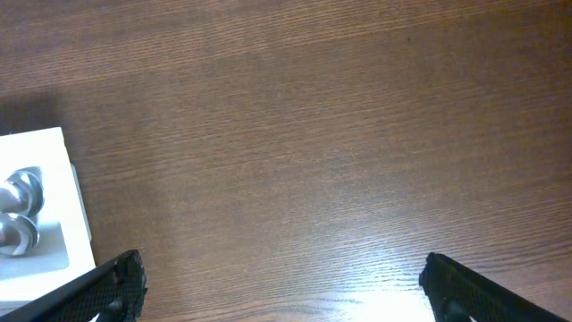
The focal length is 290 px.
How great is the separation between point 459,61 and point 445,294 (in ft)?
0.95

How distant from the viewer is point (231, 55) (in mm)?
286

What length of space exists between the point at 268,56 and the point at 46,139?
20.5 centimetres

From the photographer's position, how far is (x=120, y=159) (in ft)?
0.94

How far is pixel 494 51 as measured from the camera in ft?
0.98

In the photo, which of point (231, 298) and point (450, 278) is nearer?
point (450, 278)

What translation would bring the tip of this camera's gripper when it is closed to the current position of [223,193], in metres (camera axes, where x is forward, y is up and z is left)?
(0.197, 0.001, 0.060)

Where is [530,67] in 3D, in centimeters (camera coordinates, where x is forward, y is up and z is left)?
(30.0, 9.6, -25.8)

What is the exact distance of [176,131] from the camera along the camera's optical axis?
287mm

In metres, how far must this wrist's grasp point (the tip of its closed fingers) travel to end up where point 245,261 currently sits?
0.22

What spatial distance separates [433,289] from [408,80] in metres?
0.25

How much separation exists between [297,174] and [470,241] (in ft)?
0.65

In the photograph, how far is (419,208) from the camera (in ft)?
0.99

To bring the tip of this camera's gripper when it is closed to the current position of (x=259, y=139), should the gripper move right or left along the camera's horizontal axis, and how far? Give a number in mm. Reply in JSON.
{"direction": "left", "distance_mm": 24}

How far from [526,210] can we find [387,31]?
241 millimetres

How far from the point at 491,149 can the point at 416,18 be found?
0.16 m

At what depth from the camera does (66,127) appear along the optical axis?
0.925 ft

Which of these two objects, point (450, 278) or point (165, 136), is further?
point (165, 136)

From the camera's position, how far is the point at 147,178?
28.8 cm

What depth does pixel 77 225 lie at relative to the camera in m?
0.24

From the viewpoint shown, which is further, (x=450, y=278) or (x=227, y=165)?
(x=227, y=165)

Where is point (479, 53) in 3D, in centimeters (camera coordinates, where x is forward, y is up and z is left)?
(29.7, 11.0, -20.3)

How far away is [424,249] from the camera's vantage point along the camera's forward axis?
30.3 centimetres

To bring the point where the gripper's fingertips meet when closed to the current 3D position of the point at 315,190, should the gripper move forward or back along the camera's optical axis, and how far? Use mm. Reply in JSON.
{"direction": "forward", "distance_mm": 201}

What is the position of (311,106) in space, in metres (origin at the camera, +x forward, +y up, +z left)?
(0.292, 0.053, -0.028)
